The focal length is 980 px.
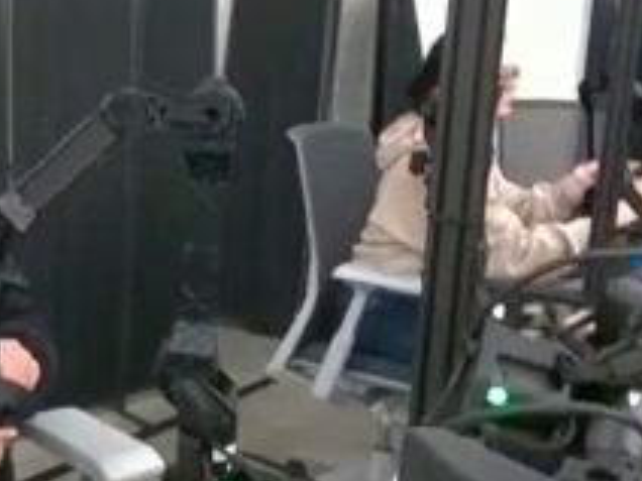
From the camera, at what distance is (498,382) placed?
66.6 cm

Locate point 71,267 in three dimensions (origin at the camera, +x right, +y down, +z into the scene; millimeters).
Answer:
(-803, 83, 3088)

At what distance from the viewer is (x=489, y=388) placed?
0.67 metres

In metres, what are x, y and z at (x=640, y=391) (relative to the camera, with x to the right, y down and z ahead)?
(0.198, 0.099, 0.682)

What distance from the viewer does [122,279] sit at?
3.28 m

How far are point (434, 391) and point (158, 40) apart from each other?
2.60 m

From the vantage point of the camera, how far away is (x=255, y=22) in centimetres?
368.8

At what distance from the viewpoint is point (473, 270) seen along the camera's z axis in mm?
833

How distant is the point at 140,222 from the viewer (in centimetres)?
332.1

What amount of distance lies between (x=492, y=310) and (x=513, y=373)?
53 mm

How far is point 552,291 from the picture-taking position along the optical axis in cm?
72.3

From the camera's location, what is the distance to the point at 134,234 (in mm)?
3312

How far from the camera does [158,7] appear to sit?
3.22 metres

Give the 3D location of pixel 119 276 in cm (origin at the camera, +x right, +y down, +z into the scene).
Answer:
(-68.0, 12.0, 326.5)
